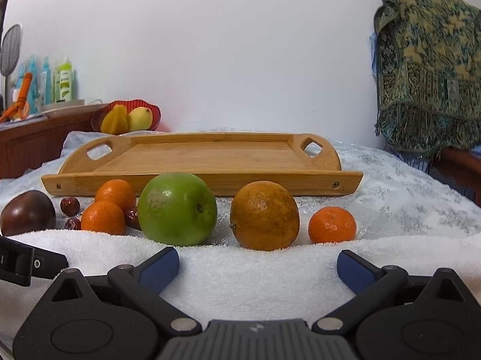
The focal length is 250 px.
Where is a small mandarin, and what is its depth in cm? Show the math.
Location: (332, 225)
Endpoints: (308, 225), (356, 223)
Apparent span = sqrt((356 - 308)**2 + (225 - 223)**2) = 48 px
True span ~ 3.6 cm
Distance = focal length * true span / apparent span = 250 * 3.6 / 48 = 18.8 cm
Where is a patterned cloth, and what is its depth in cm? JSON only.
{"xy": [436, 89], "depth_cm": 60.8}
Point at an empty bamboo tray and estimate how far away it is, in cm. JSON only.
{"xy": [216, 154], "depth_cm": 38.2}
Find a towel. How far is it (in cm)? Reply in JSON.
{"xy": [261, 280], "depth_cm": 13.3}
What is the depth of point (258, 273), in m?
0.14
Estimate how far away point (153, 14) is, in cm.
65.6
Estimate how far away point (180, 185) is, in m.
0.16
